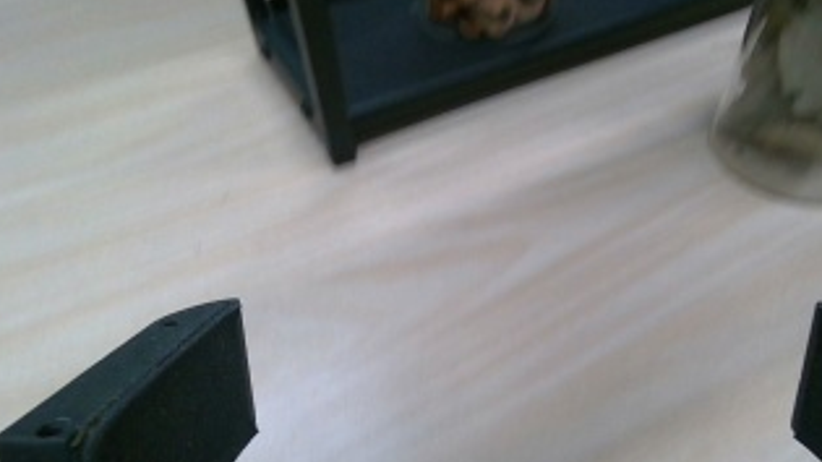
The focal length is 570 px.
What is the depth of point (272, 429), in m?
0.159
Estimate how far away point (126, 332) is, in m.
0.180
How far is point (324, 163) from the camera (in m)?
0.228
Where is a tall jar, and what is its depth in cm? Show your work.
Pixel: (471, 9)
Edges: (421, 10), (549, 10)
Apparent span = 549 - 421 = 128 px
True span ~ 5.8 cm
Distance = focal length * true span / apparent span = 570 * 5.8 / 128 = 25.8 cm
